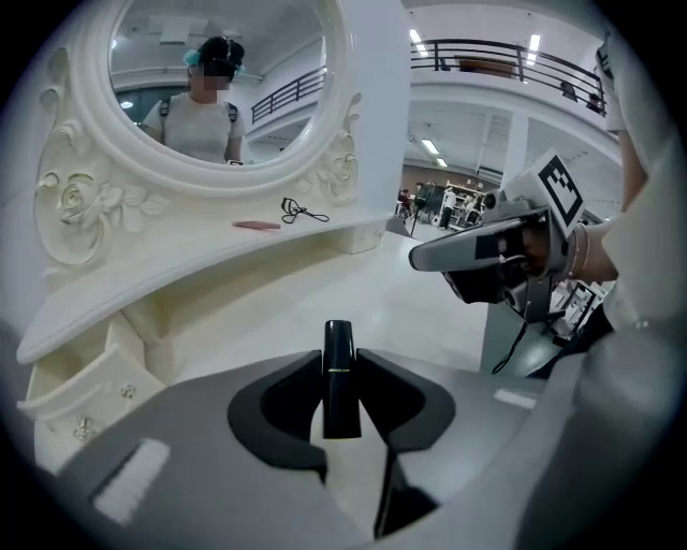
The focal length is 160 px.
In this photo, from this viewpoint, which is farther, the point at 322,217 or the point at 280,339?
the point at 322,217

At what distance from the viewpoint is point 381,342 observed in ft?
0.60

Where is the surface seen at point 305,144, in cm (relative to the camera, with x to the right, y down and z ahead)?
(-7.4, -26.6, 28.0)

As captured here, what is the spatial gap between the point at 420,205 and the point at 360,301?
2.96 m

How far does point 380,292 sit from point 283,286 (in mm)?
162

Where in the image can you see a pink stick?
(257,225)

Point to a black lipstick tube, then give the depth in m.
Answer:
(338, 375), 0.093 m

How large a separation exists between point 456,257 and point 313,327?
0.17 m

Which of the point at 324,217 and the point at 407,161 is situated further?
the point at 407,161

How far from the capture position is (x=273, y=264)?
0.31 meters

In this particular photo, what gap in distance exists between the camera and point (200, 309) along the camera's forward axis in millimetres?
186

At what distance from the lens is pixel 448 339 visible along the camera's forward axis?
18.9 centimetres

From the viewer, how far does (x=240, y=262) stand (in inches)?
10.51

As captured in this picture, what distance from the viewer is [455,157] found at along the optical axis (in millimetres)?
3505

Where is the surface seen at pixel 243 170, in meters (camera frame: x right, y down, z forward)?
(-0.156, -0.164, 0.210)

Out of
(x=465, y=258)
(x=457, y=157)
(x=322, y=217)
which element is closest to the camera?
(x=465, y=258)

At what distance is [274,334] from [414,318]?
0.19m

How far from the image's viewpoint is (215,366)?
0.422 feet

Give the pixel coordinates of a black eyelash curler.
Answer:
(296, 210)

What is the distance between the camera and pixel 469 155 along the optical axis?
3.20 metres
